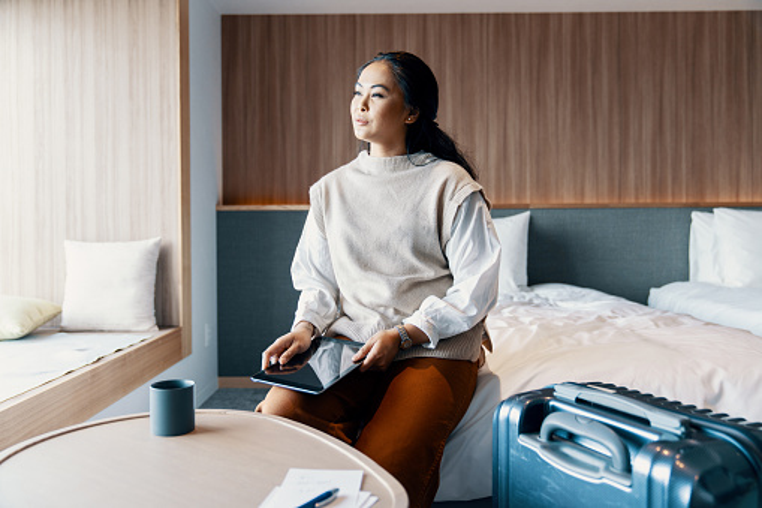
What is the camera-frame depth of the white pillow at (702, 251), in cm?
311.5
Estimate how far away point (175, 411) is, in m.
0.968
